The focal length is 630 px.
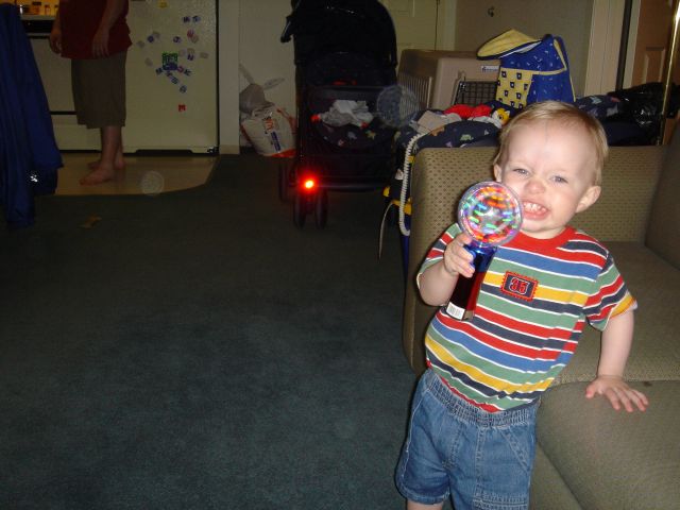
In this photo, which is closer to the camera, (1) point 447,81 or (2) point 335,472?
(2) point 335,472

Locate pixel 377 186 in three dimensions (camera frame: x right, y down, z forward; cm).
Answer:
(18, -33, 306)

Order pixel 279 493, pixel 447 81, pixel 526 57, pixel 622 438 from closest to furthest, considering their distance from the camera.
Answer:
pixel 622 438, pixel 279 493, pixel 526 57, pixel 447 81

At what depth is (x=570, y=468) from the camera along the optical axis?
1.00 metres

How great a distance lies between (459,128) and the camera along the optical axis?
1799 mm

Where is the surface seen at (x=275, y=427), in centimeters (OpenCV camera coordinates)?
(-16, 44, 161)

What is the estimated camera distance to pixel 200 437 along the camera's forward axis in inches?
61.6

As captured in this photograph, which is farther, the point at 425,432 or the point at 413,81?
the point at 413,81

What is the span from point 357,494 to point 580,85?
237cm

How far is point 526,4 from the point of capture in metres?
3.72

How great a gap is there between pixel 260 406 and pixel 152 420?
28 centimetres

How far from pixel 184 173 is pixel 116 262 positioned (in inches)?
76.0

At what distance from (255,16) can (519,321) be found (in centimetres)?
491

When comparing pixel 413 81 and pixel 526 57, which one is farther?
pixel 413 81

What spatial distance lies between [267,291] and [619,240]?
1.29m

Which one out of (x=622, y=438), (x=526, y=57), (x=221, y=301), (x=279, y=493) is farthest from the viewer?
(x=221, y=301)

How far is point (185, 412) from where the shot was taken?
1.67 meters

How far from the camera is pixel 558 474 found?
1063 mm

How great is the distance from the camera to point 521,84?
2006 millimetres

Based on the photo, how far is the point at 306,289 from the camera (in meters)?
2.49

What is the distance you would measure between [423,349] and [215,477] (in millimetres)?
594

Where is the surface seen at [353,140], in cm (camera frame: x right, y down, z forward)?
(6, -54, 297)

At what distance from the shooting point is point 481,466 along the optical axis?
98 centimetres
